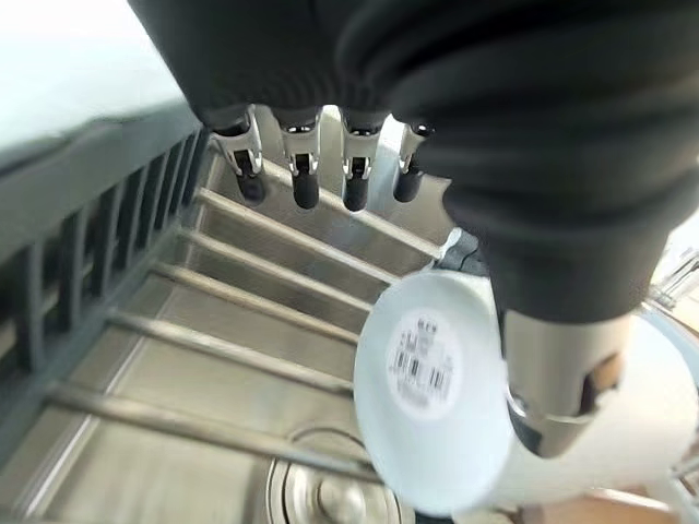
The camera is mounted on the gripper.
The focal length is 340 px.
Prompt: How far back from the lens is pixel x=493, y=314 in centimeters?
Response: 10.2 cm

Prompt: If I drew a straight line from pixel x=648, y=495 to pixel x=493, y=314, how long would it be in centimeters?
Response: 18.5 cm

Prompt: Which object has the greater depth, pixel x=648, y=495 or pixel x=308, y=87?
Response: pixel x=648, y=495

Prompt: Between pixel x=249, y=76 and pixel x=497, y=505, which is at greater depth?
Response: pixel x=497, y=505

